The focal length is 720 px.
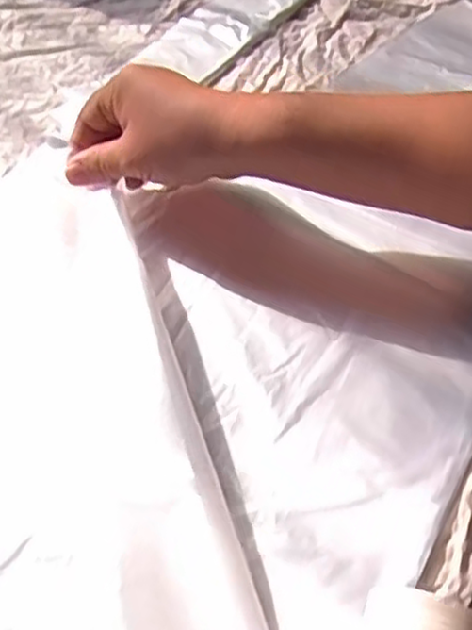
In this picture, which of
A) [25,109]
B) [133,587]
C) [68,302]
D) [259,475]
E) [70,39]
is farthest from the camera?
[70,39]

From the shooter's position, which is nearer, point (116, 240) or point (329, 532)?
point (329, 532)

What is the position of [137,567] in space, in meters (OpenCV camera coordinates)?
(-0.038, 0.099, 0.301)

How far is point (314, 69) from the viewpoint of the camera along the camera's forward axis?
51.7 centimetres

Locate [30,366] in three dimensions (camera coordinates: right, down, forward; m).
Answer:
(-0.099, 0.024, 0.364)

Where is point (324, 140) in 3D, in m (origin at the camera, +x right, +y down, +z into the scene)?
(0.043, -0.085, 0.341)

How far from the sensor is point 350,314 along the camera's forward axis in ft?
1.276

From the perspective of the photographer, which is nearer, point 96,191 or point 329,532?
point 329,532

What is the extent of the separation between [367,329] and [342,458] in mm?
75

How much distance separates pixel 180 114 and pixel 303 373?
0.146m

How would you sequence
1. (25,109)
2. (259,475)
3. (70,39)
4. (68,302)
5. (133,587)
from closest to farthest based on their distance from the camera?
(133,587)
(259,475)
(68,302)
(25,109)
(70,39)

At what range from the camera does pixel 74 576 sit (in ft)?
1.002

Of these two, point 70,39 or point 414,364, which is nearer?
point 414,364

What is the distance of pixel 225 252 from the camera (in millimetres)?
423

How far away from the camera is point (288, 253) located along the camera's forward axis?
1.364 ft

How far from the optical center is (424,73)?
0.508 meters

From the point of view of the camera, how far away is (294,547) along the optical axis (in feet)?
1.028

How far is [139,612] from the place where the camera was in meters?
0.295

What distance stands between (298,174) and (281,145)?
0.020m

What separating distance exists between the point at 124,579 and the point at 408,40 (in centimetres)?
43.1

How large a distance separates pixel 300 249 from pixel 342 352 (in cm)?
7.4

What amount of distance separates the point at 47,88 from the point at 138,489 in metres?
0.318

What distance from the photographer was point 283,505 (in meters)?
0.324
